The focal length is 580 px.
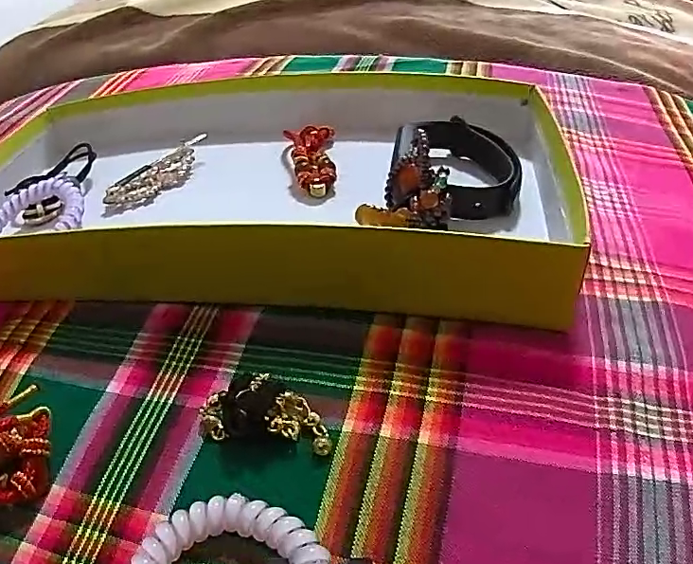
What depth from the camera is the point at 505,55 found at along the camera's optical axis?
673 mm

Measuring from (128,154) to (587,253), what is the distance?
0.25 metres

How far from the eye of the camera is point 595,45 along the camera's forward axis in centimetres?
70.0

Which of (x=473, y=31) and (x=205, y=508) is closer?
(x=205, y=508)

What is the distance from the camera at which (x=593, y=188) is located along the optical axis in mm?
256

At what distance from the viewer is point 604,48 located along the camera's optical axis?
691mm

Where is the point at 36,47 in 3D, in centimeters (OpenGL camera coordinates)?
(-46.8, 40.2, -78.2)

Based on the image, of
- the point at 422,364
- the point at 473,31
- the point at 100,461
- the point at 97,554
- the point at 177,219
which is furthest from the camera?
the point at 473,31

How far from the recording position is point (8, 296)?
0.21 meters

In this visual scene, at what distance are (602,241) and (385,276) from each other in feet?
0.33

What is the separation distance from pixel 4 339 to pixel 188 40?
66.4 centimetres

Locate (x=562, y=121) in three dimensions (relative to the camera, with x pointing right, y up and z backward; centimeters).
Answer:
(12.4, 9.9, -31.7)

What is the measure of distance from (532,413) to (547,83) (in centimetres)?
29.4

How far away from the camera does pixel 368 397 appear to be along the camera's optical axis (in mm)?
161

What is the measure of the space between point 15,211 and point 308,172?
0.14 m

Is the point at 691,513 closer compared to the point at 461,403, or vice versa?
the point at 691,513

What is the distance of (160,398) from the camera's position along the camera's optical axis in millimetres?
166

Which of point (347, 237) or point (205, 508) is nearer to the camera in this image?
point (205, 508)

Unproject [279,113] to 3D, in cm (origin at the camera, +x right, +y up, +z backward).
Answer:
(-3.4, 9.2, -30.3)

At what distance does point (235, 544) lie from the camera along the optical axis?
0.416 feet

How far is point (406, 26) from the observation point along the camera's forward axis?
0.73m

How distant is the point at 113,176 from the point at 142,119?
0.158ft

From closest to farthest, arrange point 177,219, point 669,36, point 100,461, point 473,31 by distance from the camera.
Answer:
point 100,461
point 177,219
point 473,31
point 669,36
